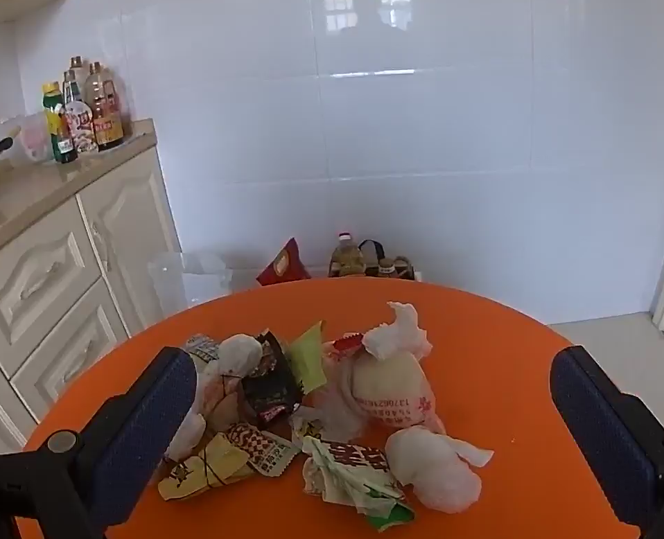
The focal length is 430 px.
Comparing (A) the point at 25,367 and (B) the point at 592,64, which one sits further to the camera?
(B) the point at 592,64

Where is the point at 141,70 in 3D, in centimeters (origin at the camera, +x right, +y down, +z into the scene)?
(-60.9, -60.0, 113.6)

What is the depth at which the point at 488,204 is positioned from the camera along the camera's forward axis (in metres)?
1.252

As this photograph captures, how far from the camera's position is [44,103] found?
39.38 inches

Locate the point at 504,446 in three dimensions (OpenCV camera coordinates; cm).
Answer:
(13.8, 14.9, 31.0)

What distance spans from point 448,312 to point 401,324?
0.163m

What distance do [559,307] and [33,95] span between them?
83.18 inches

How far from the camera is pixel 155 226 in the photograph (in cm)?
128.0

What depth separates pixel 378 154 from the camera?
3.974 feet

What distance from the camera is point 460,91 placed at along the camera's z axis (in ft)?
3.564

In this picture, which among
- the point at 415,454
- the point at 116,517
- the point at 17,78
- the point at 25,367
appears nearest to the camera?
the point at 116,517

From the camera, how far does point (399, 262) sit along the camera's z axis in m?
1.337

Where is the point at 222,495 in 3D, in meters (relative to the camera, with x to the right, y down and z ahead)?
(-0.090, 0.181, 0.300)

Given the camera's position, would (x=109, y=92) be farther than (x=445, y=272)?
No

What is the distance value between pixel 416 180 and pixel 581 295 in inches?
30.83

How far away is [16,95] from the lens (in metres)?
1.165

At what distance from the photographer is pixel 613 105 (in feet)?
3.380

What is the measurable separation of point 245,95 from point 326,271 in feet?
2.039

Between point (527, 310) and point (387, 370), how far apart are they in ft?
4.254

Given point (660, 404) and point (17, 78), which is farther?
point (17, 78)

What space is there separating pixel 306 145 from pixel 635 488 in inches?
48.57

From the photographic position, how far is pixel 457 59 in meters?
1.043

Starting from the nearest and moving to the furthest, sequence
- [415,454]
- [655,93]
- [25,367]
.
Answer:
[415,454]
[25,367]
[655,93]
